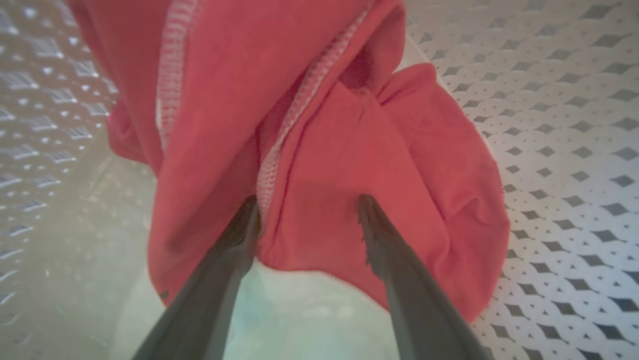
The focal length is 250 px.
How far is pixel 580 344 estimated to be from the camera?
0.324 feet

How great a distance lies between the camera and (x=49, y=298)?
0.112 metres

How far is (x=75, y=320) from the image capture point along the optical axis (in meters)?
0.119

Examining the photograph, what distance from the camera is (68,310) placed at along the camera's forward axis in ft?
0.384

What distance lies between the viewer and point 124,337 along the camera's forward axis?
0.127 m

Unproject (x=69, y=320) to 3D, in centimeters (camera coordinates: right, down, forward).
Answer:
(-12.7, 7.5, 11.8)

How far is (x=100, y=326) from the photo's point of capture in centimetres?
12.3

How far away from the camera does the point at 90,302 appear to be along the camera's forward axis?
12.1cm

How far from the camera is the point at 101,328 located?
12.3cm

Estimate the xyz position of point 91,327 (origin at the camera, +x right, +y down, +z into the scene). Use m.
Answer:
(-0.118, 0.080, 0.121)

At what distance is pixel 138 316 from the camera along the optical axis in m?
0.127

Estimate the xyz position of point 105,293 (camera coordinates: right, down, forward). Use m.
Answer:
(-0.110, 0.063, 0.122)
